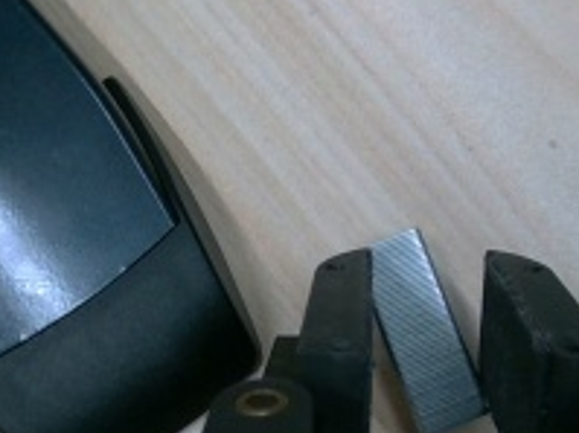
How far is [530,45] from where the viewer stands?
0.12 m

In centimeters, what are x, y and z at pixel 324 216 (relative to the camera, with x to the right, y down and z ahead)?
(0.7, 0.0, 12.2)

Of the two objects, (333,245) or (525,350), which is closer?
(525,350)

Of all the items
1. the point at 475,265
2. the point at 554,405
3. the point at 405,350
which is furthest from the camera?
the point at 475,265

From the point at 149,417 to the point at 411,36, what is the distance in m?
0.09

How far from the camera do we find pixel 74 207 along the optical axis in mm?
113

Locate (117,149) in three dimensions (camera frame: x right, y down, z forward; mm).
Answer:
(-29, -11, 115)

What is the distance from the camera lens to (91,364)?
0.11 metres

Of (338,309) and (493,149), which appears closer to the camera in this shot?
(338,309)

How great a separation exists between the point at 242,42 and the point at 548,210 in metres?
0.07

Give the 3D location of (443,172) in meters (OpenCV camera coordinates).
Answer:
(0.030, -0.008, 0.121)

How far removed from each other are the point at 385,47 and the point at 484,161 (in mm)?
31

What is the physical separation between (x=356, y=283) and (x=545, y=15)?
0.253 ft

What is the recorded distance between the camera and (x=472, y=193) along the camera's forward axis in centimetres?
11.9

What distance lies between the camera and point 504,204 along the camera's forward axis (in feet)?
0.39

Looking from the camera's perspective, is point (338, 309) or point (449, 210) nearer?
point (338, 309)

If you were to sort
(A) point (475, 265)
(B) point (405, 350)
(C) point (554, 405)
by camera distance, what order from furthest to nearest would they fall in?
(A) point (475, 265) > (B) point (405, 350) > (C) point (554, 405)

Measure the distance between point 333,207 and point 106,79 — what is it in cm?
4.9

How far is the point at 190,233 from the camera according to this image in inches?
4.30

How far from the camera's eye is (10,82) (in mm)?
121

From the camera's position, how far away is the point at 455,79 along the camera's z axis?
12.5cm

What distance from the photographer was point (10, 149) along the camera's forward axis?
0.386ft

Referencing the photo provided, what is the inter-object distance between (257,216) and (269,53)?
0.112 ft
